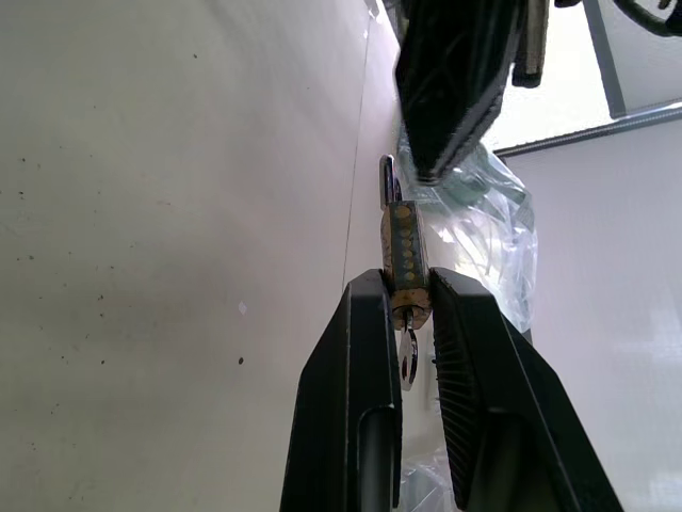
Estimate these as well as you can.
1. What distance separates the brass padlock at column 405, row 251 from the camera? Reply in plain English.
Measured from the camera, the brass padlock at column 405, row 251 is 0.101 metres away.
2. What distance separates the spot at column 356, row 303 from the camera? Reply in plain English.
Measured from the camera, the spot at column 356, row 303 is 0.079 metres away.
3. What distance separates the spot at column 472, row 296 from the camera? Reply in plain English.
Measured from the camera, the spot at column 472, row 296 is 0.077 metres away.
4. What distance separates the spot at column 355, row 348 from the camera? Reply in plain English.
Measured from the camera, the spot at column 355, row 348 is 0.067 metres away.
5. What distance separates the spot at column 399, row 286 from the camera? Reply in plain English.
Measured from the camera, the spot at column 399, row 286 is 0.093 metres away.
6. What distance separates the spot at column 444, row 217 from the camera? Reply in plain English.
Measured from the camera, the spot at column 444, row 217 is 0.477 metres away.
